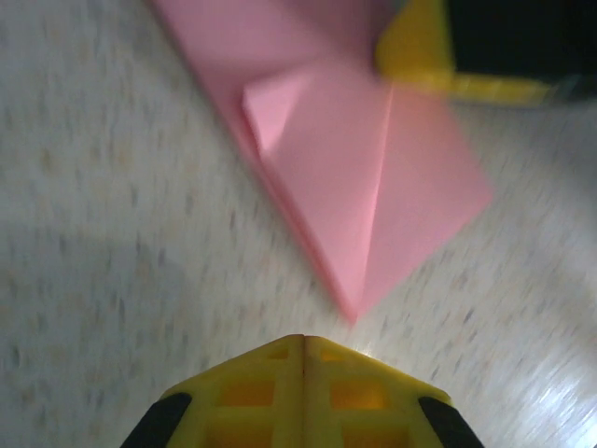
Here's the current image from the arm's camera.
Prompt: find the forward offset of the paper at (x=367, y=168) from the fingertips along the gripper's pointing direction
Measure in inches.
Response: The paper at (x=367, y=168): 2.9 in.

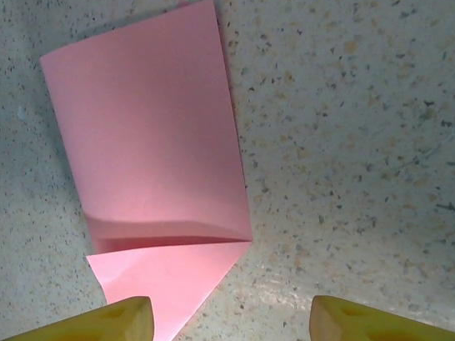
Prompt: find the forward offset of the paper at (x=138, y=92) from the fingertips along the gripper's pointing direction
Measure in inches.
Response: The paper at (x=138, y=92): 4.1 in.

